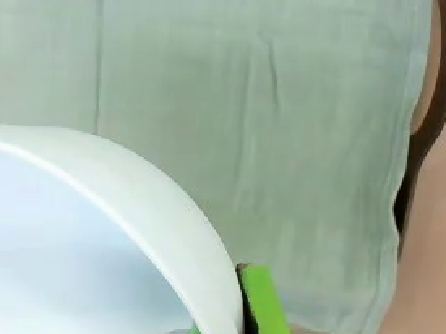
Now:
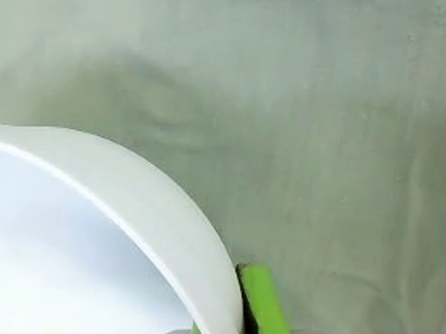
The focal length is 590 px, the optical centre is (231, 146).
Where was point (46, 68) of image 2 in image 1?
out of view
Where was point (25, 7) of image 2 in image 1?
out of view
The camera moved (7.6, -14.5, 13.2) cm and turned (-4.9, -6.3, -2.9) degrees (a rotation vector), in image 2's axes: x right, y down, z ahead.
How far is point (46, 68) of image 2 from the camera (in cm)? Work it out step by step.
Same point in image 1: out of view, so can't triangulate
Depth by eye ≈ 19.8 cm
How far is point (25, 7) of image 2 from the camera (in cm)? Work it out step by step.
Same point in image 1: out of view, so can't triangulate
Depth by eye ≈ 19.3 cm
